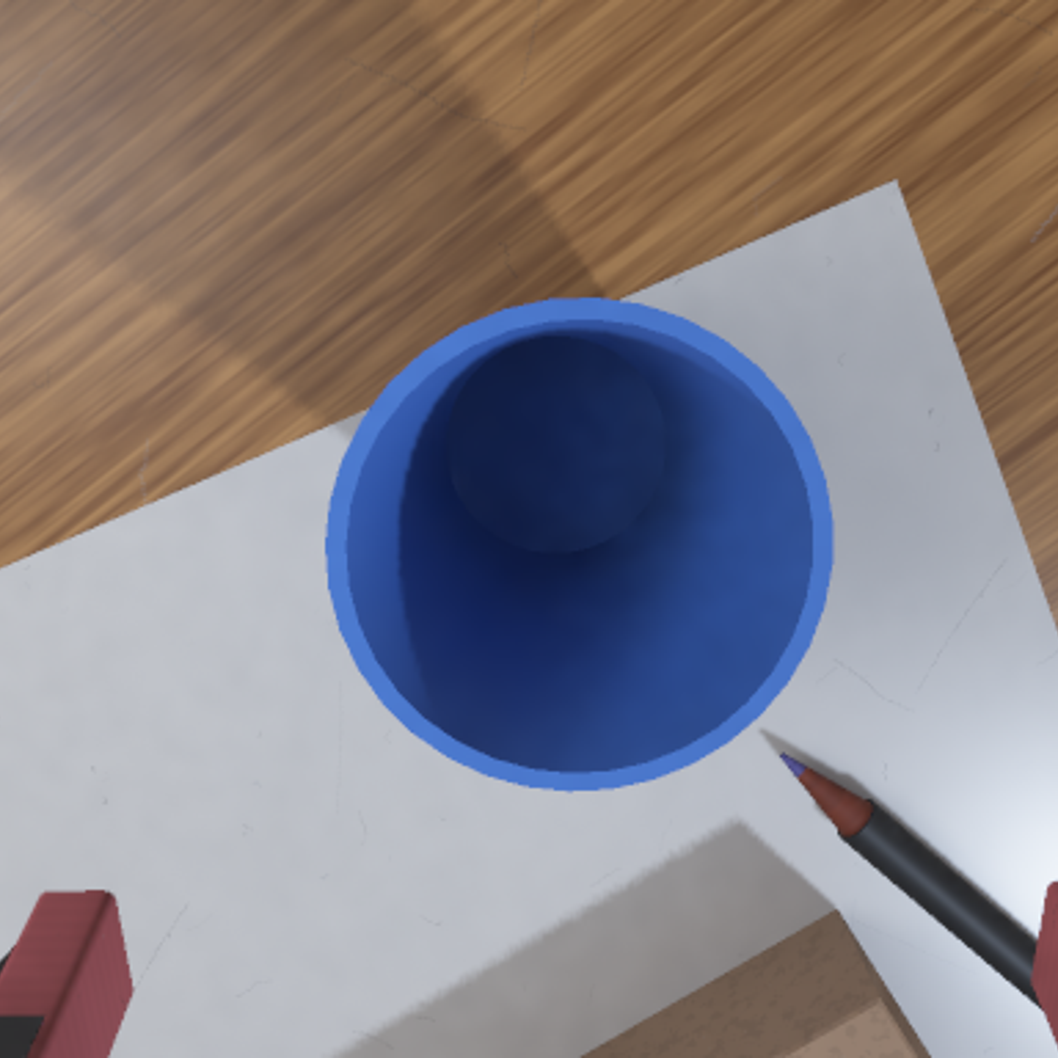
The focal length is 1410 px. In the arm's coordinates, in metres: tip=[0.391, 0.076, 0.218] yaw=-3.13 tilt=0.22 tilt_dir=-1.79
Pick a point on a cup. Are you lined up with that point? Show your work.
Cup: at (579, 544)
Where the gripper would land: (530, 486)
Gap right in the picture ≈ 0.010 m
Gap up in the picture ≈ -0.013 m
Picture right, in the arm's axes = (cos(yaw), sin(yaw)) = (cos(-3.13), sin(-3.13)) = (-1.000, -0.012)
Picture up, in the arm's axes = (-sin(yaw), cos(yaw)) = (0.012, -1.000)
Move = gap right × picture right + gap up × picture up = 0.010 × (-1.000, -0.012) + (-0.013) × (0.012, -1.000) = (-0.010, 0.013) m
New position = tip + move = (0.391, 0.076) + (-0.010, 0.013) = (0.381, 0.089) m
Distance to move = √((-0.010)² + 0.013²) = 0.016 m
Lined up (within 0.02 m)? 0.016 < 0.02, so yes
